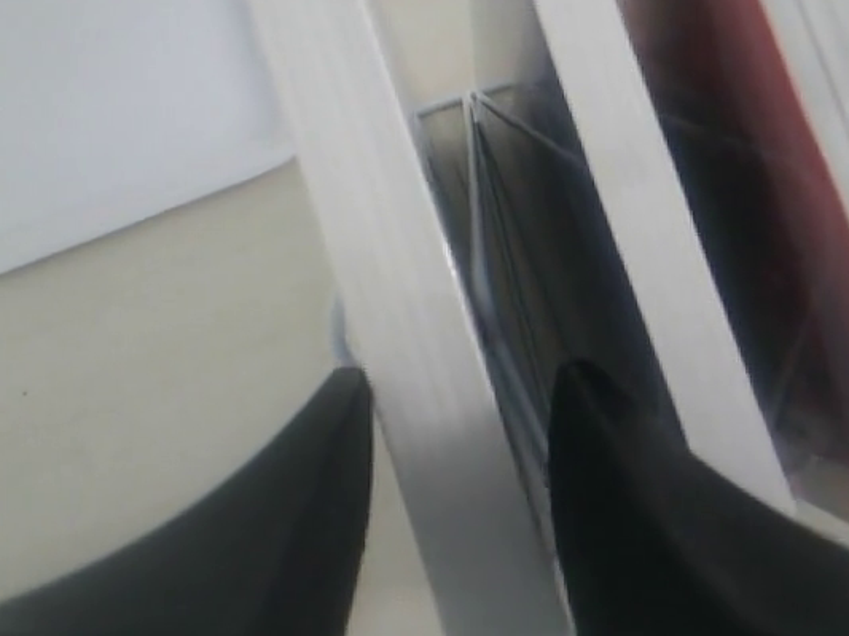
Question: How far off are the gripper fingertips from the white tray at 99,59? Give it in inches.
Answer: 12.3 in.

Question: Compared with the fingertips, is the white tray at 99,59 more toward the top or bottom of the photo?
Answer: Top.

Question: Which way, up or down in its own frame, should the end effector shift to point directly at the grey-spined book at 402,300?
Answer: Up.

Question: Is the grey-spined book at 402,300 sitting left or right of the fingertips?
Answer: Left.

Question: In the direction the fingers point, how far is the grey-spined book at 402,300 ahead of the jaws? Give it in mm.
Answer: 6 mm.

